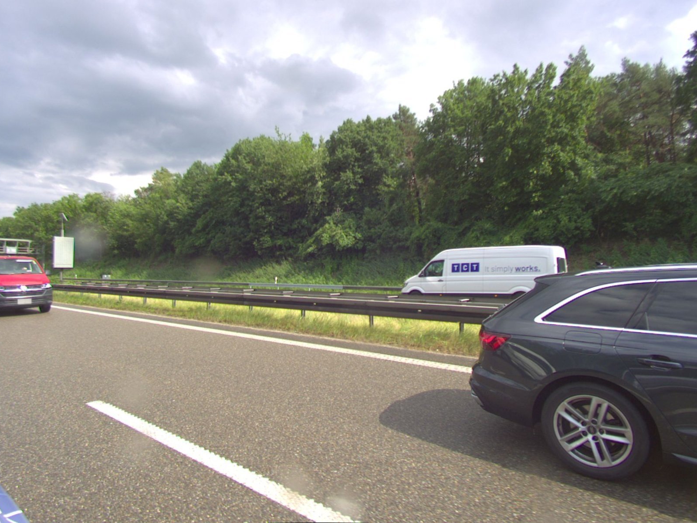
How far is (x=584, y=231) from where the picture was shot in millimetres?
32855

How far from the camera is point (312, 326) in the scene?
9.72 metres

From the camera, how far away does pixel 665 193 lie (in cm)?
2832

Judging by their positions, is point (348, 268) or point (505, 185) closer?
point (505, 185)

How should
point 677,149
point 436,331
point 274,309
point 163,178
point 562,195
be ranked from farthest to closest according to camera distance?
point 163,178 → point 677,149 → point 562,195 → point 274,309 → point 436,331

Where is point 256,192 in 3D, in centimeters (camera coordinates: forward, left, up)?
(4923, 1061, 770)

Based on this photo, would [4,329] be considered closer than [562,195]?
Yes

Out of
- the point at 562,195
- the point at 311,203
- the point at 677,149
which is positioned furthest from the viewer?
the point at 311,203

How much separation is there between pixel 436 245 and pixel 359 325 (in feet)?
95.1

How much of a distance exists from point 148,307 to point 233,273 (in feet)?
124

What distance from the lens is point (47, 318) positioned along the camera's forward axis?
13411mm

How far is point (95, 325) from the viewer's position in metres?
11.4

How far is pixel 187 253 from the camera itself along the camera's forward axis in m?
59.7

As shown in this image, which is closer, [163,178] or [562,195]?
[562,195]

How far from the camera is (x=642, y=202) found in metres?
30.8

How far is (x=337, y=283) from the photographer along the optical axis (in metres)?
40.5

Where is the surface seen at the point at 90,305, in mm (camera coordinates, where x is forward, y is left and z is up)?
(16798, 10312, -1717)

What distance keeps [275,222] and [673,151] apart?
3765cm

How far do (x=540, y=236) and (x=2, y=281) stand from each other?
3189 centimetres

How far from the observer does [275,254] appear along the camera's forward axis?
52.0 meters

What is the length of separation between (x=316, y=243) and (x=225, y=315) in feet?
117

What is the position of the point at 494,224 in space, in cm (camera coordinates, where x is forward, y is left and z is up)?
(3616, -1179, 295)

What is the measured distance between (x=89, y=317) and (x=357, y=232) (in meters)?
33.6
